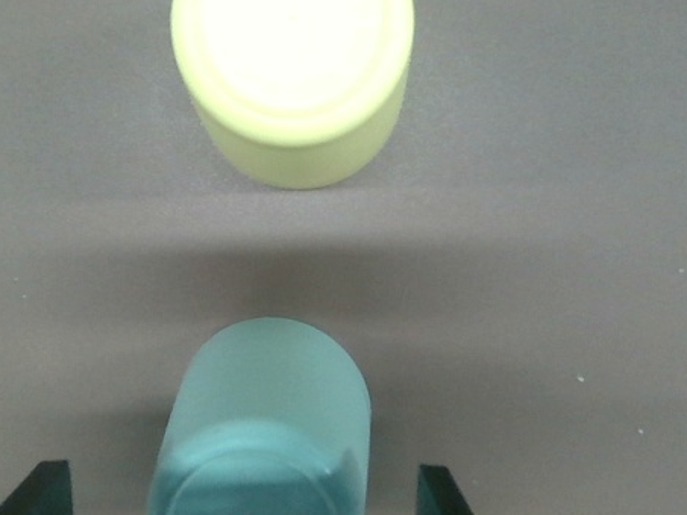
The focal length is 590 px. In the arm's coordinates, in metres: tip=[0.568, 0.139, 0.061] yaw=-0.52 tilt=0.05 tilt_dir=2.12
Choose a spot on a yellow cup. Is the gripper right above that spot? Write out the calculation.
Yellow cup: pixel (293, 6)
Going straight down, the gripper lands at: (250, 479)
Error right in the image ≈ 0.014 m
Error up in the image ≈ 0.121 m
Image right, in the arm's axes = (cos(yaw), sin(yaw)) = (cos(-0.52), sin(-0.52)) = (0.868, -0.497)
Image up, in the arm's axes = (-sin(yaw), cos(yaw)) = (0.497, 0.868)
Move = error right × image right + error up × image up = 0.014 × (0.868, -0.497) + 0.121 × (0.497, 0.868) = (0.072, 0.098) m
Target = tip + move = (0.568, 0.139) + (0.072, 0.098) = (0.640, 0.237) m
Distance to move = √(0.072² + 0.098²) = 0.122 m
Lined up (within 0.02 m)? 0.122 ≥ 0.02, so no
